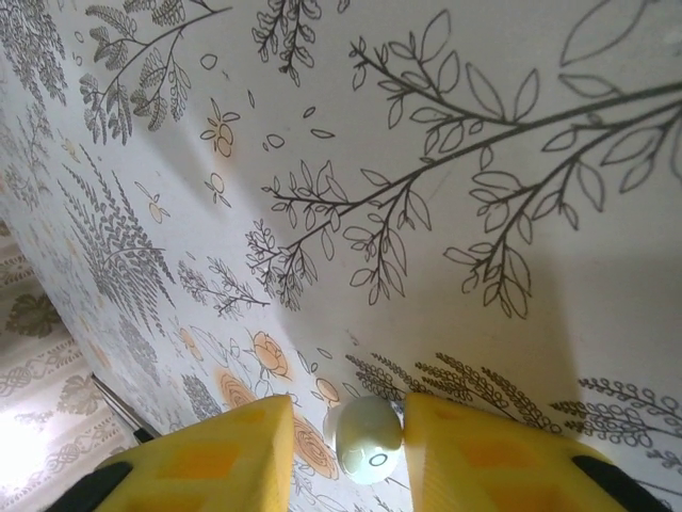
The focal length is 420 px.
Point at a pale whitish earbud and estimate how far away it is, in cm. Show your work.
Location: (368, 437)
Edges: (349, 399), (386, 476)
Size in pixels = sqrt((386 - 349)^2 + (476 - 399)^2) = 85 px
True size ≈ 1.9 cm
Depth = focal length * true size / size in pixels = 420 * 1.9 / 85 = 9.4 cm
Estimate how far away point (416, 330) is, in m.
0.081
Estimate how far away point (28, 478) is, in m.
0.589
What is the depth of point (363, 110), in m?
0.067
